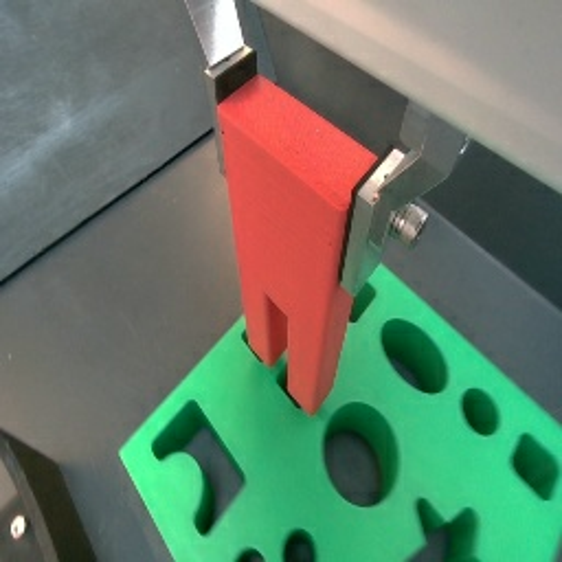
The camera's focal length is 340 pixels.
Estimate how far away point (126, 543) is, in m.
0.26
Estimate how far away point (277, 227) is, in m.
0.14
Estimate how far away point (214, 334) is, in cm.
33.2
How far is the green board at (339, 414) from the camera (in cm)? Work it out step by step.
Real size ≈ 28.2 cm
Edge pixels: (154, 414), (545, 414)
Apparent size = 545 − 154 = 391 px
Depth = focal length × real size ÷ apparent size = 340 × 28.2 ÷ 391 = 24.5 cm
